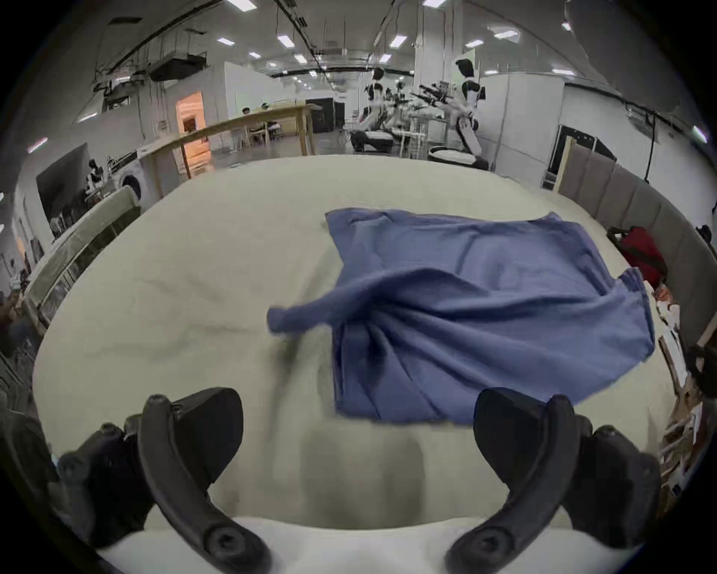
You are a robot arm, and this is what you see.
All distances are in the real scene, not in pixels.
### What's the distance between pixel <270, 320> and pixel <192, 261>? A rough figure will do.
approx. 8 in

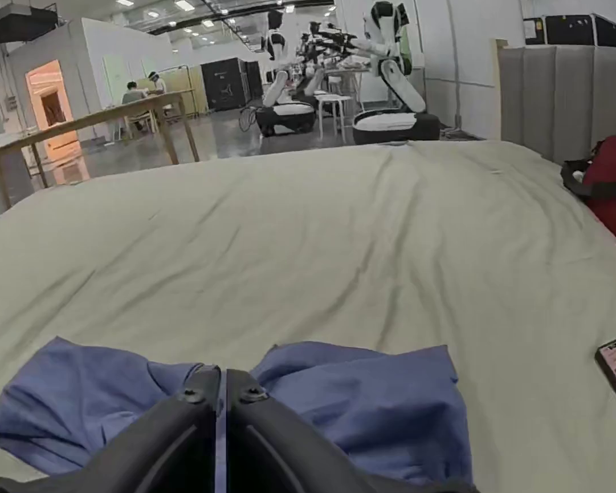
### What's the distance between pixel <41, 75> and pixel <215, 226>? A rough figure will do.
approx. 322 in

